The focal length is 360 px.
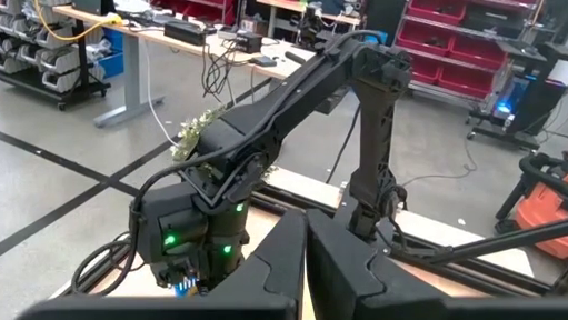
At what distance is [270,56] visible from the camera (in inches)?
85.58

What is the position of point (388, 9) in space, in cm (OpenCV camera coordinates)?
(126.3, -182.9, 441.7)

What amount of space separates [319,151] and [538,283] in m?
2.262

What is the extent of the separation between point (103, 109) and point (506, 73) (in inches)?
157.16

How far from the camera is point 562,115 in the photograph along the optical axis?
150.89 inches

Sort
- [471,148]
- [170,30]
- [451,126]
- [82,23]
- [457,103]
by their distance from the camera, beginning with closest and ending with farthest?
[170,30] → [82,23] → [471,148] → [451,126] → [457,103]

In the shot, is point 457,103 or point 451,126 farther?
point 457,103

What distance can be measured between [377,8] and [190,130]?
14.427 ft

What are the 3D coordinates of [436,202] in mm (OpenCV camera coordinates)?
(1086, 307, 2598)

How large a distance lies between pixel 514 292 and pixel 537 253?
1872 millimetres

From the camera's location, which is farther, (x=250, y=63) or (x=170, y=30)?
(x=170, y=30)

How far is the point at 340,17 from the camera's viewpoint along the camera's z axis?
4460mm

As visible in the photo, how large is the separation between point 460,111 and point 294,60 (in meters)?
3.110

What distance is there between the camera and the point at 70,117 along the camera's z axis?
277.8cm

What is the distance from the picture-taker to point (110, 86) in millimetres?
3286

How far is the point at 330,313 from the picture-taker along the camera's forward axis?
80mm

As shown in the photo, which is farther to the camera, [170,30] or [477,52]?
[477,52]

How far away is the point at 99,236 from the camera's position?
1.773 metres

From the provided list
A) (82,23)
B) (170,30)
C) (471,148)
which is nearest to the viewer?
(170,30)

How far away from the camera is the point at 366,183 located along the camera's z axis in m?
0.674

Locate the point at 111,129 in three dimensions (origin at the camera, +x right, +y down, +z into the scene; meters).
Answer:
(-1.329, -0.235, 2.723)

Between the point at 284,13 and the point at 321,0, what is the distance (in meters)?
0.528

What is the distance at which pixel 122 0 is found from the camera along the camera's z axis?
2.542 metres
